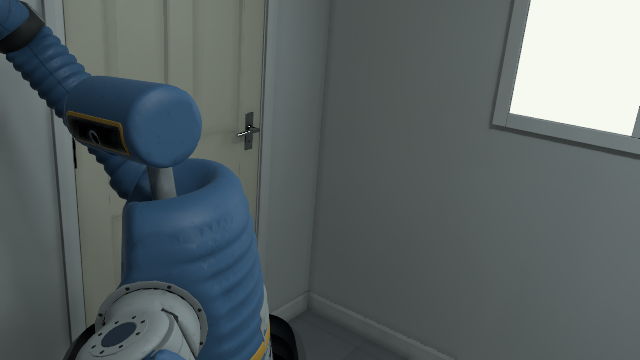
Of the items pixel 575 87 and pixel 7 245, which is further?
pixel 575 87

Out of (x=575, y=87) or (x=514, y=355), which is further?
(x=514, y=355)

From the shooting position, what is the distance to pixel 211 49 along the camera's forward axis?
1.91m

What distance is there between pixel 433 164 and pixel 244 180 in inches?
30.05

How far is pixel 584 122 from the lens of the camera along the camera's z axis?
1851 mm

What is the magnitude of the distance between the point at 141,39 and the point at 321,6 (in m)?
0.90

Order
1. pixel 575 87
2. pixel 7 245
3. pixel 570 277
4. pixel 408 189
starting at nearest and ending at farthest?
pixel 7 245
pixel 575 87
pixel 570 277
pixel 408 189

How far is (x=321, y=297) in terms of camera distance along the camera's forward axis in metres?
2.76

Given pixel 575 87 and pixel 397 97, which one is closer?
pixel 575 87

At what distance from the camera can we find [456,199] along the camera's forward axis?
220.3 centimetres

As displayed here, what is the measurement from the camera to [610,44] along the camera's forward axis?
5.759 feet

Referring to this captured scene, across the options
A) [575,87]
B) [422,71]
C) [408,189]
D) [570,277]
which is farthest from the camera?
[408,189]

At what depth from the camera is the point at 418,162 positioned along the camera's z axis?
227.1cm

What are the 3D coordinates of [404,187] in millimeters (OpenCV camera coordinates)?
(357, 32, 2337)

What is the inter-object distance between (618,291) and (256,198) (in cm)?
139.0

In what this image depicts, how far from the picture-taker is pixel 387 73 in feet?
7.44

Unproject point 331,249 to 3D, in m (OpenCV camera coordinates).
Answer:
(0.055, 0.334, 2.659)

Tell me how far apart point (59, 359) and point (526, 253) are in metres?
1.65

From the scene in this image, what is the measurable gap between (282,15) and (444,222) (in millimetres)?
1048

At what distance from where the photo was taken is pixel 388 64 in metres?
2.26

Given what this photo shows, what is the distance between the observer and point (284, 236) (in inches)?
99.65

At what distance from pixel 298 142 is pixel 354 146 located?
0.814 feet

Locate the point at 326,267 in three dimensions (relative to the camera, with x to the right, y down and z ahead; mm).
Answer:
(32, 428, 2704)
